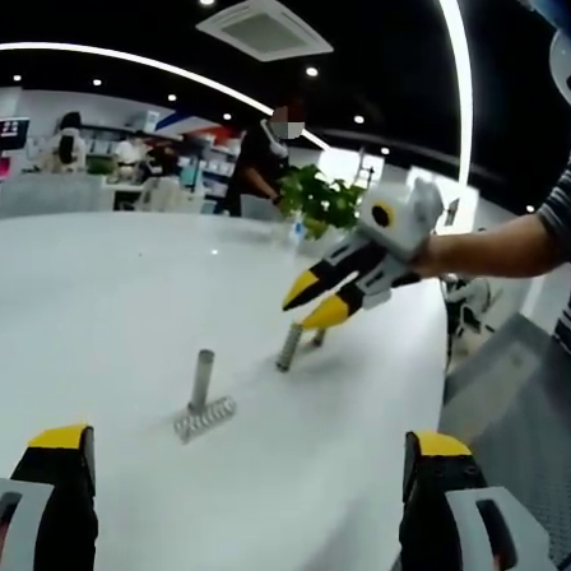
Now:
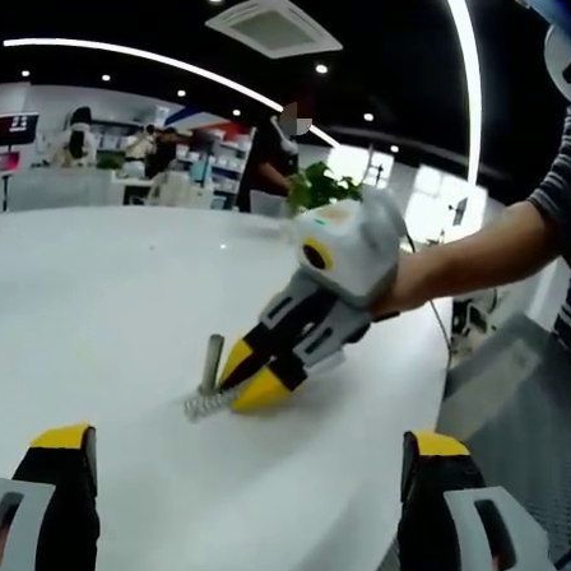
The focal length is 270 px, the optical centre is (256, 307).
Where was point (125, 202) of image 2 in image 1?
[115, 207]
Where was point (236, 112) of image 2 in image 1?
[226, 116]
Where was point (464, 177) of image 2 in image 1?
[455, 178]
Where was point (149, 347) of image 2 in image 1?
[137, 361]
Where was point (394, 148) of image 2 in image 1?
[385, 150]
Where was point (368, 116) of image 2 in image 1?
[359, 119]
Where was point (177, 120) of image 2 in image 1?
[168, 125]
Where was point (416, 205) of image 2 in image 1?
hidden
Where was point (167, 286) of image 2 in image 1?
[156, 294]
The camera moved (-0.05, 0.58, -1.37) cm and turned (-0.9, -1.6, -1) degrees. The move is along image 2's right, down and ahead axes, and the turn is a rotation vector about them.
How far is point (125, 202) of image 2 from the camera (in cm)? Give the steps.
Match in image 1: (115, 207)
Lens distortion: too large to triangulate
Depth ≈ 255.2 cm
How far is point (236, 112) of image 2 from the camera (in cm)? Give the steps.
Match in image 1: (226, 116)
Lens distortion: too large to triangulate
Depth ≈ 433.7 cm
